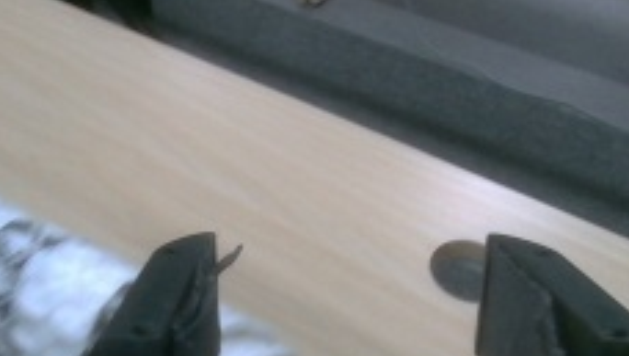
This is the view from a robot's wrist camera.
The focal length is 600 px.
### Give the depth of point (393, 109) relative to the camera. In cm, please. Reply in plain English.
Point (393, 109) appears at a camera distance of 150.6 cm.

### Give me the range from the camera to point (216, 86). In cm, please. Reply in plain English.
Relative to the camera, point (216, 86) sits at a depth of 50.7 cm.

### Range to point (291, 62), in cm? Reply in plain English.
From where the picture was taken, point (291, 62) is about 162.8 cm away.

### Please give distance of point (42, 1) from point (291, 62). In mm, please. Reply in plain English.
The 3D distance between point (42, 1) and point (291, 62) comes to 1064 mm.

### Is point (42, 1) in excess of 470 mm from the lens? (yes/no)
yes

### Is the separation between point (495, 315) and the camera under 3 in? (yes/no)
no

